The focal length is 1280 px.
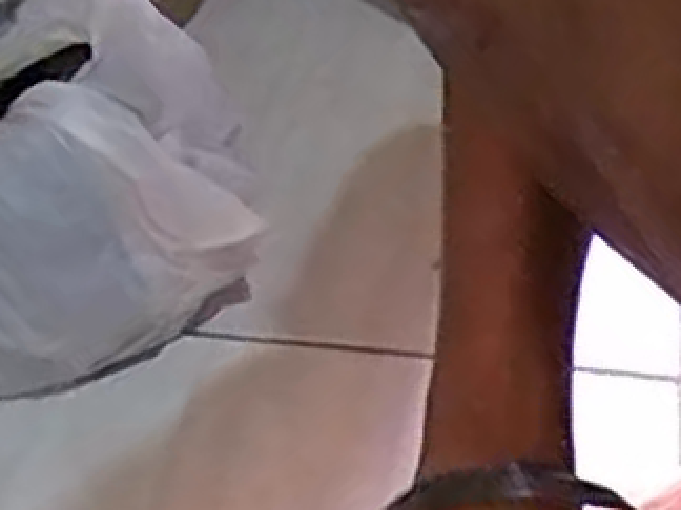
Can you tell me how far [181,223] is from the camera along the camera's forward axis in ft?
1.952

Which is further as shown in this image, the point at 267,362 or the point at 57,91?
the point at 267,362

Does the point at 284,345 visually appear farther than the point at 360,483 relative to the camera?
Yes

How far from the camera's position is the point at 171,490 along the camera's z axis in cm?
59.0

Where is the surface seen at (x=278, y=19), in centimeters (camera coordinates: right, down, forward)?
(-3.9, -14.9, 80.5)

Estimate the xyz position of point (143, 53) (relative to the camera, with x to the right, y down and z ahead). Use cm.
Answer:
(-8.6, -8.8, 56.0)

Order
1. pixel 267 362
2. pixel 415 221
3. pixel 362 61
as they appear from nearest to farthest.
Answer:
pixel 267 362 < pixel 415 221 < pixel 362 61

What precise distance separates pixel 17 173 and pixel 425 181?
0.256 m

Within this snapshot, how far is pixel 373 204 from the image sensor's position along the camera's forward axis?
71.2cm

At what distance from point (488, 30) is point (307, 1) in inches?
23.19

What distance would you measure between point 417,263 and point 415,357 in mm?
70

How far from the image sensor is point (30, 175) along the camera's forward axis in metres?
0.548

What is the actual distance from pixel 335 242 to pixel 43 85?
19.6 cm

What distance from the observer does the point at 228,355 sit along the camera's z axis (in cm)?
63.8

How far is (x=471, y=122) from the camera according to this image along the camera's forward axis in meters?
0.389

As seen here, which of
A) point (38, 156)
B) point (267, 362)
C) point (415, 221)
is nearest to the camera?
point (38, 156)

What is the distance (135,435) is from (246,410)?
0.174 feet

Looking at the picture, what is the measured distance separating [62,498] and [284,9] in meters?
0.358

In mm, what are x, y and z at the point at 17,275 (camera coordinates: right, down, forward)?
(-138, 9, 557)

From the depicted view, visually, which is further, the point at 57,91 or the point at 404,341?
the point at 404,341

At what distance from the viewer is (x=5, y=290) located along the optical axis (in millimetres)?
556

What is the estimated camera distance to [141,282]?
1.962 ft

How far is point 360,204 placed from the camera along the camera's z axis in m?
0.710
